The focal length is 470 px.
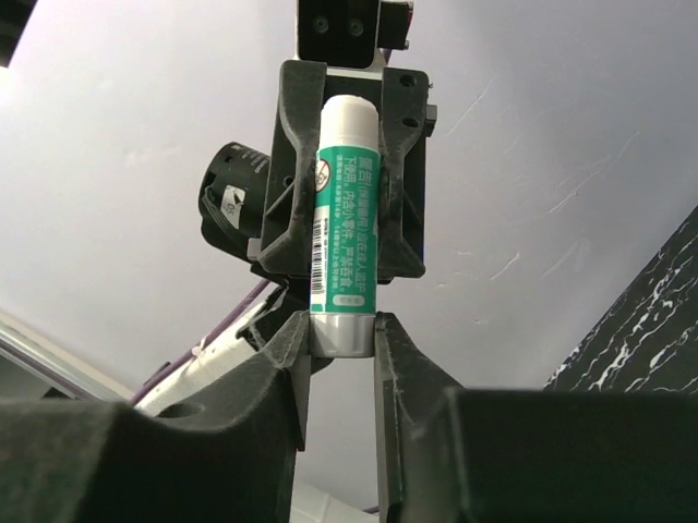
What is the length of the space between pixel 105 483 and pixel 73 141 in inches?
33.56

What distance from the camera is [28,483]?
3.1 centimetres

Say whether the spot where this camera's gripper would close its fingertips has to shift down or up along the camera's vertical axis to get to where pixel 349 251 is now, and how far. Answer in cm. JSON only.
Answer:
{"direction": "up", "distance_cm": 2.2}

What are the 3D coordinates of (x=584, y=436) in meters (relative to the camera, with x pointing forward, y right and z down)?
(0.031, 0.016, 0.012)

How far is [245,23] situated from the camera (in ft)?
2.233

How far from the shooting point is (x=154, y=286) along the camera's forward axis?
0.791 meters

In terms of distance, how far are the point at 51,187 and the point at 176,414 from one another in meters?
0.852

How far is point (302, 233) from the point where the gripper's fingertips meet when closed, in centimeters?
3.2

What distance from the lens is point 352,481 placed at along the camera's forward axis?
32.47 inches

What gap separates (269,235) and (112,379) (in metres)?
0.768

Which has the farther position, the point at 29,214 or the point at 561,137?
the point at 29,214

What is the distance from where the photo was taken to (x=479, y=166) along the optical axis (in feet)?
2.231

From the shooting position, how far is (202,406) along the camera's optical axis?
0.244 feet

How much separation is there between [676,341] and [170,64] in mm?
758

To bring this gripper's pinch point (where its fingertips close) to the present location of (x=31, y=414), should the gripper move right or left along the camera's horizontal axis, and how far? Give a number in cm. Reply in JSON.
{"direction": "left", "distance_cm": 2.1}

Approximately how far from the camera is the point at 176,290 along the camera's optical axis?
788 millimetres

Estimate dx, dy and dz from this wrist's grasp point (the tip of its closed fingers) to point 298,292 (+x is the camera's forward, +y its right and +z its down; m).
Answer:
(0.158, -0.031, 0.001)

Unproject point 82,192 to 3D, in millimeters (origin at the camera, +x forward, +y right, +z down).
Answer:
(772, -427, -111)

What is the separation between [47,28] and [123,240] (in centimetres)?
33.0

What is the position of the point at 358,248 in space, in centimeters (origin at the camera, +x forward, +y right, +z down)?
(12.9, 0.3, -0.3)

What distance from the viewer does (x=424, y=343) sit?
2.464 ft

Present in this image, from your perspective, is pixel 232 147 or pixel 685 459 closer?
pixel 685 459

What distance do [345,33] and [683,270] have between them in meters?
0.533

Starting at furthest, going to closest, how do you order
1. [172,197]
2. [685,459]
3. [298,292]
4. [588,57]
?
[172,197], [588,57], [298,292], [685,459]

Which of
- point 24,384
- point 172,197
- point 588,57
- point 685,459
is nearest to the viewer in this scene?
point 685,459

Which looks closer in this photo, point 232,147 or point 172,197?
point 232,147

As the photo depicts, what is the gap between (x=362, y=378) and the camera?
2.552ft
